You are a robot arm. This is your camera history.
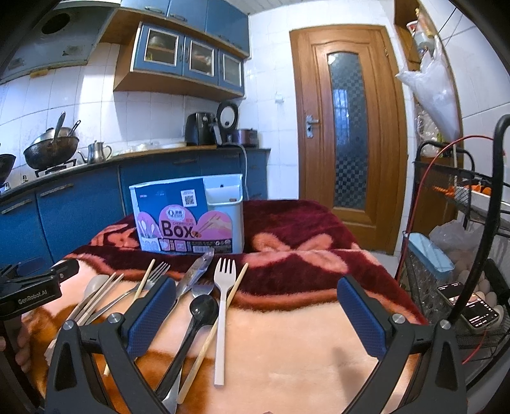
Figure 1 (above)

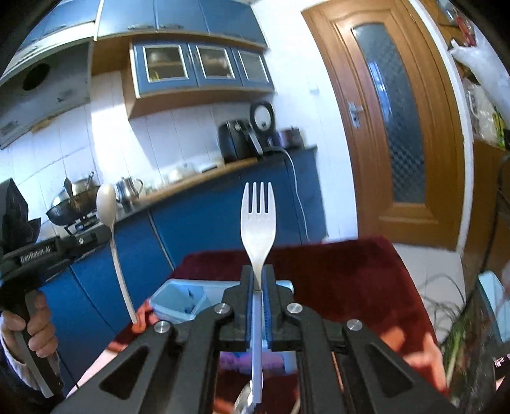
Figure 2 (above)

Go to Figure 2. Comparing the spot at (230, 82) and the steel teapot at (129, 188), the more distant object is the spot at (230, 82).
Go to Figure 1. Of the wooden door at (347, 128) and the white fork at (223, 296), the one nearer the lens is the white fork.
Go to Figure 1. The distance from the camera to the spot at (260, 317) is 16.5 centimetres.
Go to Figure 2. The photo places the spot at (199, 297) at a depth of 26.4 centimetres.
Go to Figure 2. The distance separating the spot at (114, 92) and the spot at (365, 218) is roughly 197.5 centimetres.
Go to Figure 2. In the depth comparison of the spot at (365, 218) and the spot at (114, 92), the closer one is the spot at (114, 92).
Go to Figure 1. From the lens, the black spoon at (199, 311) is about 15.6 centimetres away.
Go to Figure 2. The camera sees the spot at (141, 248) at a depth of 63.6 centimetres.
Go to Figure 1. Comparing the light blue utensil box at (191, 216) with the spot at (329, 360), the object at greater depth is the light blue utensil box at (191, 216).
